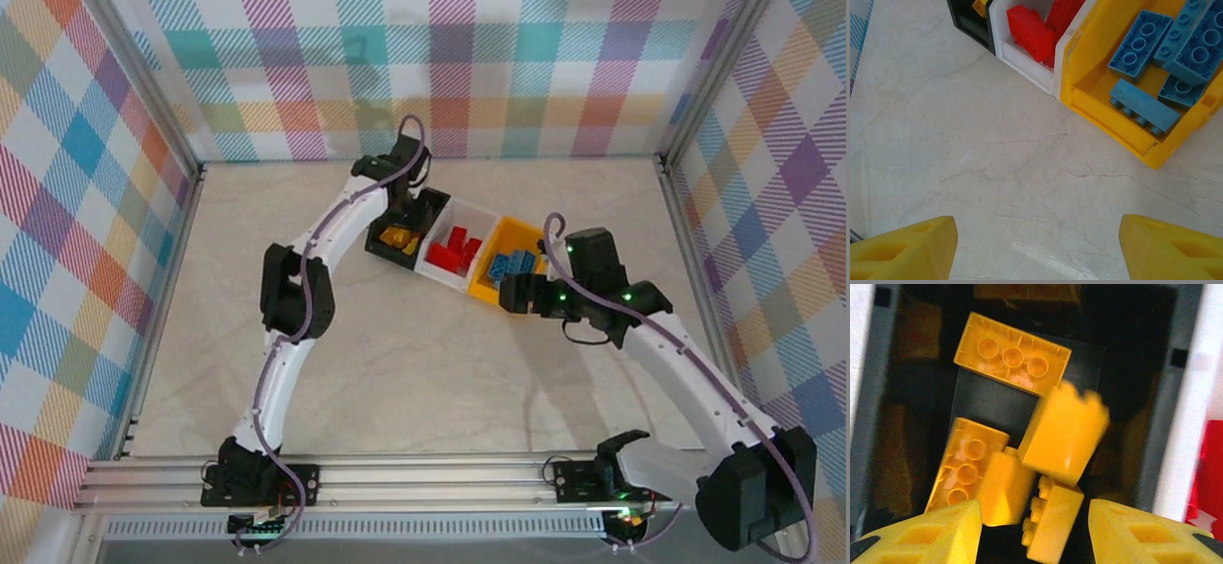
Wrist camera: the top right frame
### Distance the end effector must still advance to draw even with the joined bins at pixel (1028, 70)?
Roughly 216 millimetres ahead of the tips.

